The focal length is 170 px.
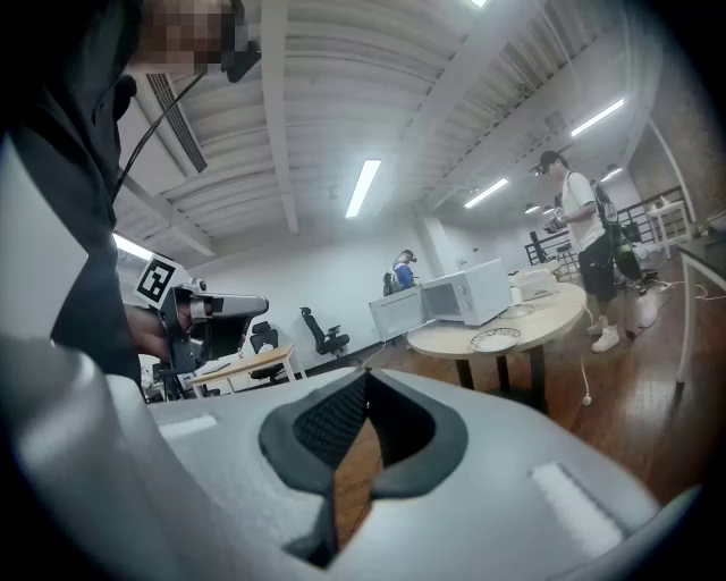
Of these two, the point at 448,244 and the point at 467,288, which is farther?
the point at 448,244

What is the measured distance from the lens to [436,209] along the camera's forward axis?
424.9 centimetres

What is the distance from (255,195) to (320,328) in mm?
2412

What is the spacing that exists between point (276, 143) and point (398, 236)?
121.36 inches

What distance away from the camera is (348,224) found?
3576 millimetres

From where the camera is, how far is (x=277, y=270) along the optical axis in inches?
119.12

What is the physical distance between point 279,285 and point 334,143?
2.473 metres

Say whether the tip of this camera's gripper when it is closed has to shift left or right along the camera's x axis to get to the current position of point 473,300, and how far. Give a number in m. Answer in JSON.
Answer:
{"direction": "right", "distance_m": 0.452}

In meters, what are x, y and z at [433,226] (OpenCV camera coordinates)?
(1.620, -1.490, 3.936)

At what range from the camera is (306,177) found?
2.217 metres

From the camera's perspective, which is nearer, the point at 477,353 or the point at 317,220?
the point at 477,353

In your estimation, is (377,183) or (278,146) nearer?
(278,146)

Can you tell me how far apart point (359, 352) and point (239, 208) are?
3.301 metres

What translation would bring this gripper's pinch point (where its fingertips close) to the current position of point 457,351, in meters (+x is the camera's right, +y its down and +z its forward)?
(0.336, 0.181, 0.461)

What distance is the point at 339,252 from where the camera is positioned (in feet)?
11.249

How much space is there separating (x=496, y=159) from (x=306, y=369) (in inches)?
226.97

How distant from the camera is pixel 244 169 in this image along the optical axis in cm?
161.7

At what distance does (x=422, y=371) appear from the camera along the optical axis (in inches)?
72.10

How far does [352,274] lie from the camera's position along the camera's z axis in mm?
3436

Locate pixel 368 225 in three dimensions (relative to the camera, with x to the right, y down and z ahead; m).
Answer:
(0.011, -1.380, 3.704)

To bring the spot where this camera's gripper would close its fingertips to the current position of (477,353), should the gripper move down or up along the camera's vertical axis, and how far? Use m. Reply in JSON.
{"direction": "down", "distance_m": 0.167}

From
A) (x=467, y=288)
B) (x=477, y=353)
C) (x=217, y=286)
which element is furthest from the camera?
(x=217, y=286)

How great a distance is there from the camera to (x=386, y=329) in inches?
38.82

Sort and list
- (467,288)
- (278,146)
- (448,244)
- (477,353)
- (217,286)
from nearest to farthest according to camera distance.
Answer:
(477,353)
(467,288)
(278,146)
(217,286)
(448,244)

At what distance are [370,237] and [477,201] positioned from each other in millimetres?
2629

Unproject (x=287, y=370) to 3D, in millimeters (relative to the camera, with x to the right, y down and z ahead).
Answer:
(-802, 835, 1539)

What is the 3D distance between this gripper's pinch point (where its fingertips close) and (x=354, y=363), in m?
3.013
